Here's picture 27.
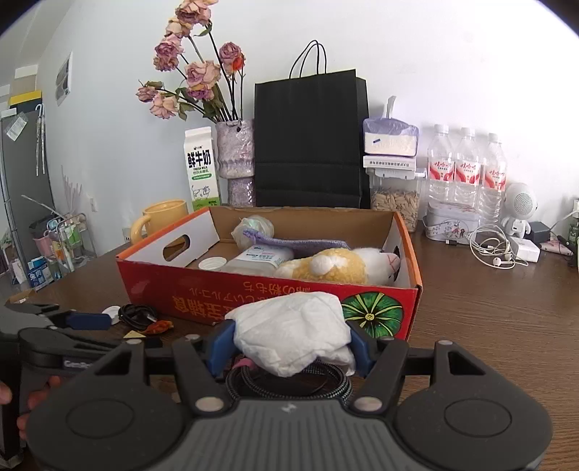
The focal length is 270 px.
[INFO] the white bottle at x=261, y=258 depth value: 0.311 metres
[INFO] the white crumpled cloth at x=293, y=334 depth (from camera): 0.113 metres
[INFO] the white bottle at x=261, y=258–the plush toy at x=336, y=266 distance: 0.111 metres
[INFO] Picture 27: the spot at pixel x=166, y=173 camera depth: 0.913 metres
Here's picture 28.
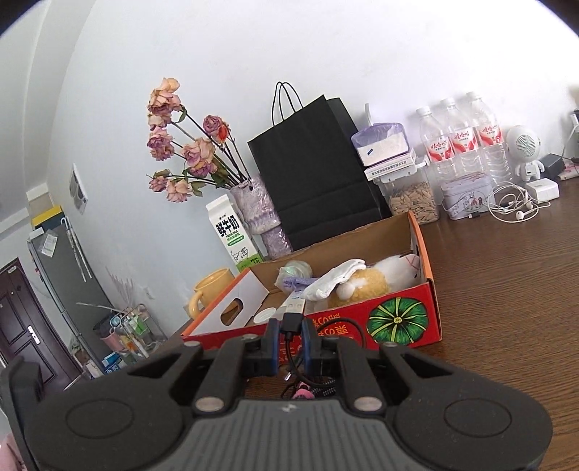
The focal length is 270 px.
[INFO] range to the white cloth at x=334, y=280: 0.251 metres
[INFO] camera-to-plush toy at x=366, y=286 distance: 0.252 metres
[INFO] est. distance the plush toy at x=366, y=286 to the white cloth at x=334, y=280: 0.032 metres
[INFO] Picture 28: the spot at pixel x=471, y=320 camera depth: 0.220 metres
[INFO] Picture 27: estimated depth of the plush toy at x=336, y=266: 0.228 metres
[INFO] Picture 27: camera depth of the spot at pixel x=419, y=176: 0.434 metres
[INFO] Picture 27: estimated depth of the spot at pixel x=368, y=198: 0.534 metres
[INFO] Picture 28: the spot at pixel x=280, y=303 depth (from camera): 0.481 metres
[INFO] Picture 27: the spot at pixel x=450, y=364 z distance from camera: 0.077 metres
